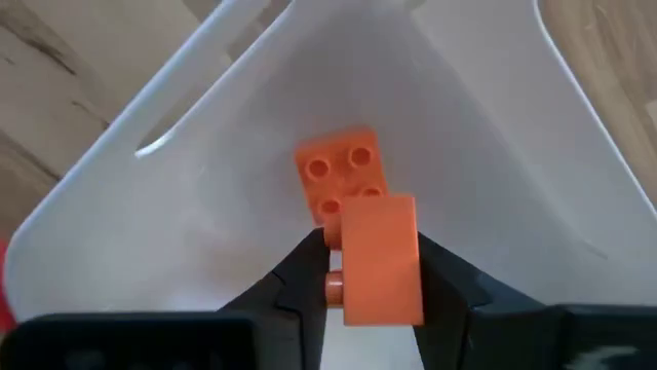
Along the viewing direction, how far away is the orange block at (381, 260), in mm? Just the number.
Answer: 81
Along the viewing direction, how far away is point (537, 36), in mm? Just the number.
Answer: 140
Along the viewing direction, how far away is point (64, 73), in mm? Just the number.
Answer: 131
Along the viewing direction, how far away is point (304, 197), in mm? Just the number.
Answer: 152
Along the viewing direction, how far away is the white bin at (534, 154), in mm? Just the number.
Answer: 157
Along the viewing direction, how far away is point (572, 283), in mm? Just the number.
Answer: 183
